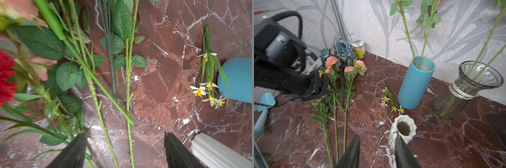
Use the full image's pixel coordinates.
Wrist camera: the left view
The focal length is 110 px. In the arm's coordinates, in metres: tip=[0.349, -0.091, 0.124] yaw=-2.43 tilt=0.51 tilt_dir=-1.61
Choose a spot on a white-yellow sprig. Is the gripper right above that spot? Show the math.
White-yellow sprig: pixel (208, 81)
Spot straight below the gripper: (103, 99)
Error right in the image ≈ 0.231 m
Error up in the image ≈ 0.024 m
Image right, in the arm's axes = (cos(yaw), sin(yaw)) = (cos(-2.43), sin(-2.43)) = (-0.757, -0.653)
Image up, in the arm's axes = (-sin(yaw), cos(yaw)) = (0.653, -0.757)
Move = error right * image right + error up * image up = 0.231 * (-0.757, -0.653) + 0.024 * (0.653, -0.757) = (-0.159, -0.169) m
Goal = tip + move = (0.349, -0.091) + (-0.159, -0.169) = (0.190, -0.260) m
Length of the move = sqrt((-0.159)^2 + (-0.169)^2) = 0.232 m
Lined up (within 0.02 m)? 0.232 >= 0.02, so no
